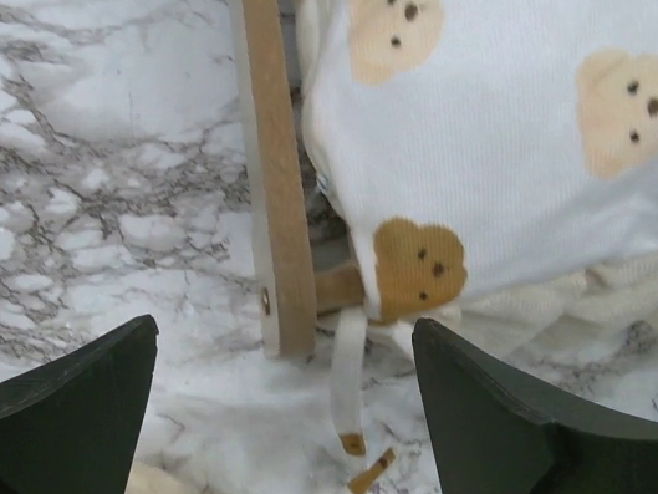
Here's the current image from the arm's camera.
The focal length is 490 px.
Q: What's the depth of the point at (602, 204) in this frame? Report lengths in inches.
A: 6.6 inches
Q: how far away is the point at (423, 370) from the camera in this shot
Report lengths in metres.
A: 0.140 metres
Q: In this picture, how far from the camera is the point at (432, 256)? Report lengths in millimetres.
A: 161 millimetres
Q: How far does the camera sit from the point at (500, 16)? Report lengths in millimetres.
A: 152 millimetres
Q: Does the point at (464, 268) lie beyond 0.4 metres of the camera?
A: No
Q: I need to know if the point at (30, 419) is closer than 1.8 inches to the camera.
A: No
